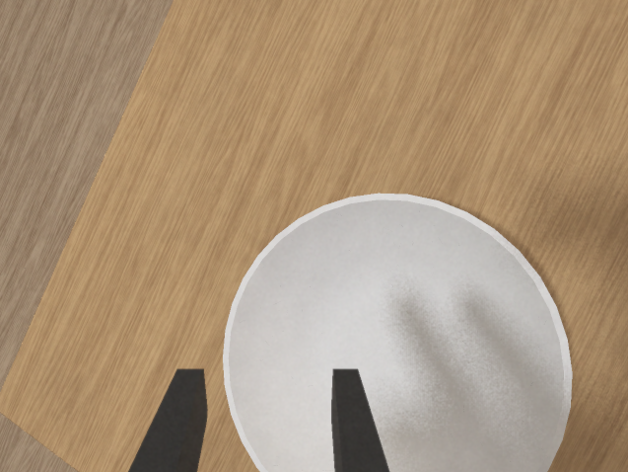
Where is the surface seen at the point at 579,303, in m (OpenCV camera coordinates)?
(0.126, 0.032, 0.255)

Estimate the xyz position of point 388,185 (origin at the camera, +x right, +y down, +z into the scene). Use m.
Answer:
(0.040, -0.027, 0.285)

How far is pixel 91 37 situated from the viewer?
1.150 metres

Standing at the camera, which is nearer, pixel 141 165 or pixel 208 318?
pixel 208 318

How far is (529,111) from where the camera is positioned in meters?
0.268

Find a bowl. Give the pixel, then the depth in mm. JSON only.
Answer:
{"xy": [410, 337], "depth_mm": 271}

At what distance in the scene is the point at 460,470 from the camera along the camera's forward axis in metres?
0.244

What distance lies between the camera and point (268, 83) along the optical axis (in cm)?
30.9

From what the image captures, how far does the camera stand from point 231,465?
11.64 inches

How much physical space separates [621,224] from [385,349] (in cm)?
12.6

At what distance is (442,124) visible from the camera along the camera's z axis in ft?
0.918

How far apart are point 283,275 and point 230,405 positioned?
0.219ft

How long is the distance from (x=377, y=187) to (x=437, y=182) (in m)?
0.031

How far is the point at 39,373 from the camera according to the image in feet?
1.103

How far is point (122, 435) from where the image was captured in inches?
12.44

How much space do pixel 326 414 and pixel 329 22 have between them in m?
0.215

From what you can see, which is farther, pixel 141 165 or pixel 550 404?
pixel 141 165

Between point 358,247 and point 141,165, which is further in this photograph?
point 141,165
